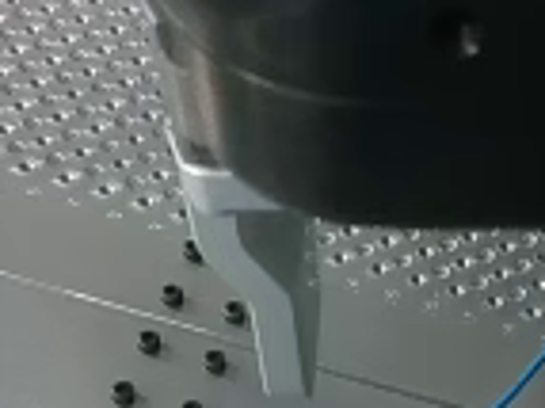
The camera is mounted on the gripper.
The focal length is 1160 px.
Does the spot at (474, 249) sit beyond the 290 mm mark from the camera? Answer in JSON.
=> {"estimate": true}
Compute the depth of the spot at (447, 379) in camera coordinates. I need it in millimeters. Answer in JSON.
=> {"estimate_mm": 525}
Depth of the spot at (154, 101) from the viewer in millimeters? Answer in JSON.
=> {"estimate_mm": 642}
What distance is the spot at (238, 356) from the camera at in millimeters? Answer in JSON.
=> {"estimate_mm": 523}
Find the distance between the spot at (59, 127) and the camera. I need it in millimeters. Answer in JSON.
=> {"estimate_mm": 618}
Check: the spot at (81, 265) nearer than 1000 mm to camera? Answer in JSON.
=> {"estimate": true}
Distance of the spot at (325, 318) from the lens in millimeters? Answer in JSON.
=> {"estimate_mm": 544}
